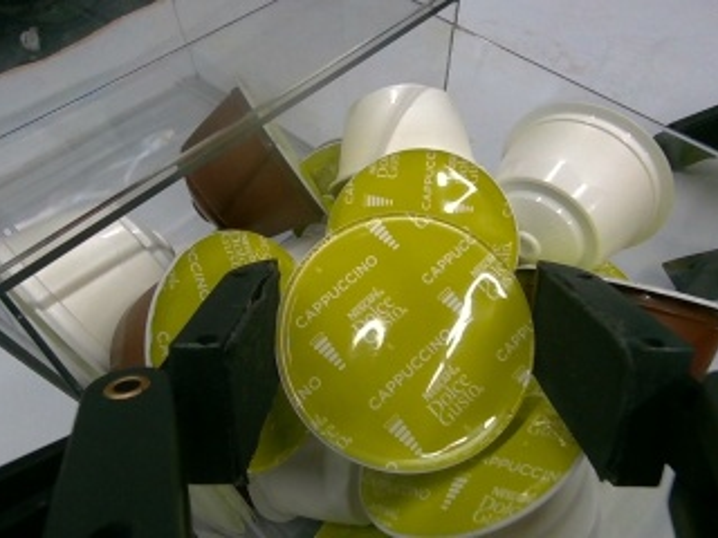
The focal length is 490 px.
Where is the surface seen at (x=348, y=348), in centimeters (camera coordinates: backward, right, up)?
(-8.7, -0.2, -1.4)

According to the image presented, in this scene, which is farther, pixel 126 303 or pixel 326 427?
pixel 126 303

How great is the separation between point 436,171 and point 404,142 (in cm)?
2.6

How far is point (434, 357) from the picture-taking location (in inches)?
3.39

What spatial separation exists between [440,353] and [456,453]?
17mm

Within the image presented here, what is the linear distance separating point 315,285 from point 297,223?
66 mm

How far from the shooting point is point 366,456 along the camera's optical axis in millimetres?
84

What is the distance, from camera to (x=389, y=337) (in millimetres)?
87

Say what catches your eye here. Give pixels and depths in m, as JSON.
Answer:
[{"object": "capsule", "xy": [404, 341], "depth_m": 0.087}]

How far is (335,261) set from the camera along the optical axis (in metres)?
0.09

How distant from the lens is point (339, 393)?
8.6 centimetres

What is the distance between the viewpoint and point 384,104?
16.4 cm

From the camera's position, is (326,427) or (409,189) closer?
(326,427)

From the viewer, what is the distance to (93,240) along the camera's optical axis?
0.12 meters

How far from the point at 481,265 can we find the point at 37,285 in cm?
9.6

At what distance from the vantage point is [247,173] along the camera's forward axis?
143mm

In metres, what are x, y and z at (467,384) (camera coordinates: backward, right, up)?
(-0.086, 0.019, -0.020)
